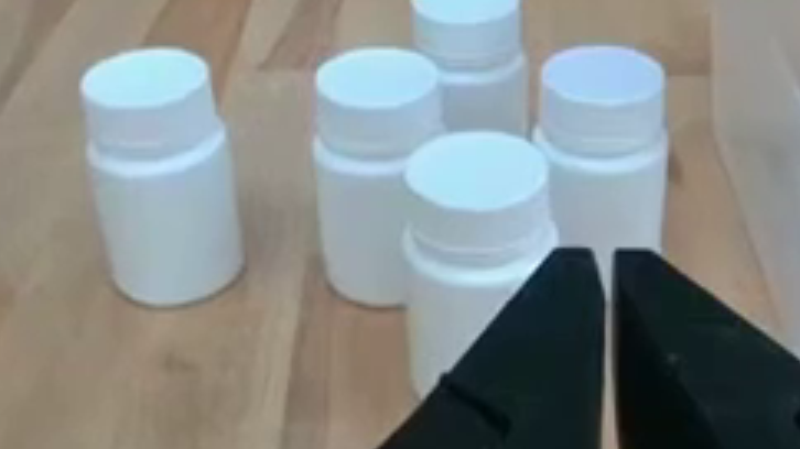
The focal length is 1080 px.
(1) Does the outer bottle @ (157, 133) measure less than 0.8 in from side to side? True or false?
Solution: False.
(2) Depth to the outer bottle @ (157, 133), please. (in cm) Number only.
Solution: 30.0
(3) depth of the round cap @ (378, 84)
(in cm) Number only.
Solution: 30.4
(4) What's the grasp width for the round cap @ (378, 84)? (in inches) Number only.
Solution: 1.3
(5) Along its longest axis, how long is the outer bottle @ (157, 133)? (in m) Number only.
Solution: 0.077
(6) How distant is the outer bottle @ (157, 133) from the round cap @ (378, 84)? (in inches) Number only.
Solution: 2.5
